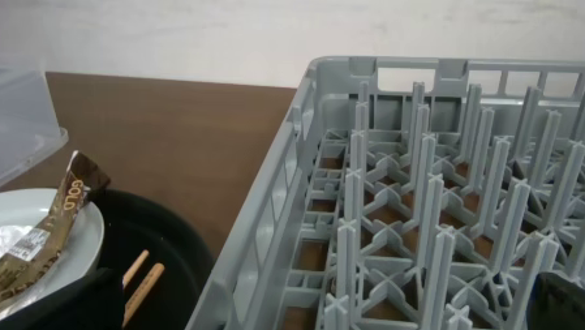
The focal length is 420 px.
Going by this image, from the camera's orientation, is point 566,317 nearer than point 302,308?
Yes

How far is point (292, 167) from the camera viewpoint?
1.053ft

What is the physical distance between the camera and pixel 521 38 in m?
0.521

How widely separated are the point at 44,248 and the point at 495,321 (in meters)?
0.318

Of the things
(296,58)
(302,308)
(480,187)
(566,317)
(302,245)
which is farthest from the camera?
(296,58)

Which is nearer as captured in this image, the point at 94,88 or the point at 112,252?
the point at 112,252

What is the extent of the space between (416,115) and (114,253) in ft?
0.966

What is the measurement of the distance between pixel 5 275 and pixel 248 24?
443 millimetres

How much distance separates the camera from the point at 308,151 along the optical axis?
1.287ft

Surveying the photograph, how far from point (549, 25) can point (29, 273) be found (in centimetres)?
59.9

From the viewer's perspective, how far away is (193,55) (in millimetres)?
674

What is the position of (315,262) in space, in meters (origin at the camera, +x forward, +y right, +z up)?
(0.329, 0.019, -0.074)

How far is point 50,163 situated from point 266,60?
0.318 m

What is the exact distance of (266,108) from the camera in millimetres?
594

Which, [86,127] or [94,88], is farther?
[94,88]

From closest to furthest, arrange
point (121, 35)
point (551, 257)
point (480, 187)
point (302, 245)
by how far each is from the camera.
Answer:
point (551, 257) → point (302, 245) → point (480, 187) → point (121, 35)

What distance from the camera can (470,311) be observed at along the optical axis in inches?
10.89

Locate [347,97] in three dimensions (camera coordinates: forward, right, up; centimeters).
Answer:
(47.1, 6.2, 7.7)

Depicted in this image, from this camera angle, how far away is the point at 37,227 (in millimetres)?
348

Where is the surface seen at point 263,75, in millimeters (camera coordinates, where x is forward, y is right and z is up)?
(659, -44, 141)

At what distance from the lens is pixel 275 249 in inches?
10.82

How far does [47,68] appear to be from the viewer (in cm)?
77.6

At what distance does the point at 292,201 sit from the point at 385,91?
0.203m
